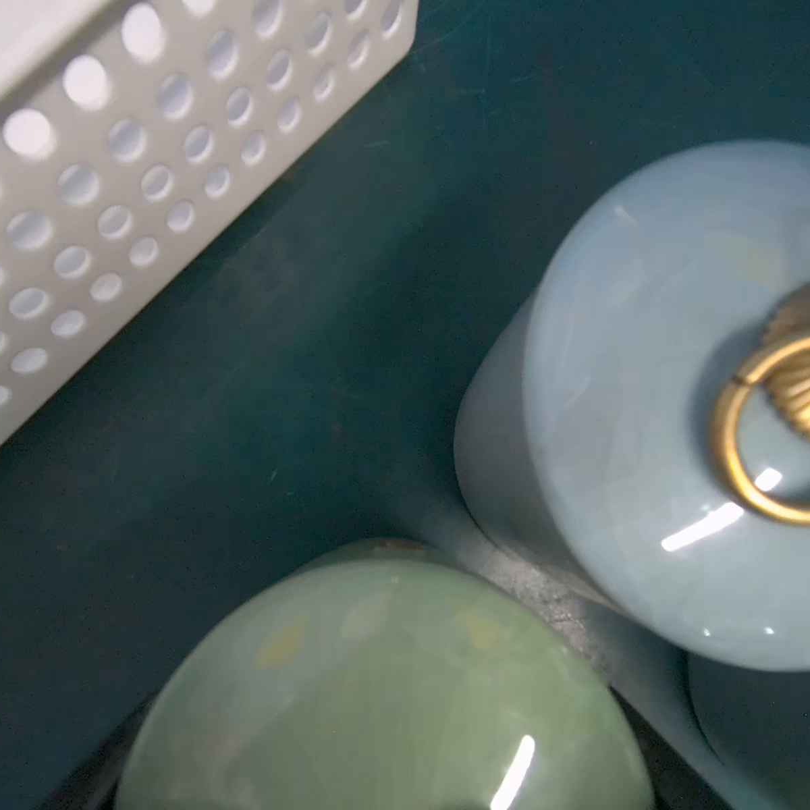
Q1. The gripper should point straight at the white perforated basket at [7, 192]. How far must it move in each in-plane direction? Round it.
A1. left: 3 in and up: 3 in

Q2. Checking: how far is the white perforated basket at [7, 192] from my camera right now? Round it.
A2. around 3 in

